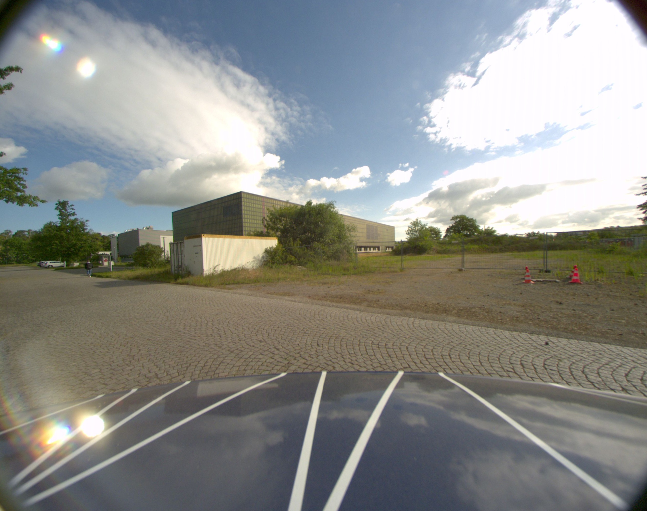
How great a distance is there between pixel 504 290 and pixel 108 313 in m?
13.5

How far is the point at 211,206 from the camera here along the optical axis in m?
37.0

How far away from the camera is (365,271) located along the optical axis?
15.6m

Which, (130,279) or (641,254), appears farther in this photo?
(641,254)

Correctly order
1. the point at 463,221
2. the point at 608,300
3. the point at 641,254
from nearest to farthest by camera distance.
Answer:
the point at 608,300, the point at 641,254, the point at 463,221

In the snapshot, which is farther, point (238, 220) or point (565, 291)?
point (238, 220)

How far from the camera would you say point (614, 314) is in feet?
17.2

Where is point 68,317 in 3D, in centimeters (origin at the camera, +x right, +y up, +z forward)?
(-770, -177, 682)

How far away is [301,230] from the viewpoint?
70.3 ft

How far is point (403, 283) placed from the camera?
423 inches

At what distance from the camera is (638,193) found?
201ft

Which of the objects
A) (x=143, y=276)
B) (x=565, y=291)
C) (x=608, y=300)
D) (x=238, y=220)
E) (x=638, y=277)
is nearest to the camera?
(x=608, y=300)

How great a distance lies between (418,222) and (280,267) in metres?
41.7

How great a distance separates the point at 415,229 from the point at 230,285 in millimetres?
46757

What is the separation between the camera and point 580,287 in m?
8.01

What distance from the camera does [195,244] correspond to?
1417 centimetres

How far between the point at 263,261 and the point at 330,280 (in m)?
6.96

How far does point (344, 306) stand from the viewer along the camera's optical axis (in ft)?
23.1

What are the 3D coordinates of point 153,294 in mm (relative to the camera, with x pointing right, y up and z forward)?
(-7718, -1626, 10237)

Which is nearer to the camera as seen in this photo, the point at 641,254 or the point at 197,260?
the point at 197,260

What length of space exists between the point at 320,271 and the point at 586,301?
1094cm

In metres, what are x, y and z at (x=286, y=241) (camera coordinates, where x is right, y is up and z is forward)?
(-3.40, 1.46, 20.43)

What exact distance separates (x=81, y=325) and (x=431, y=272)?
1589cm
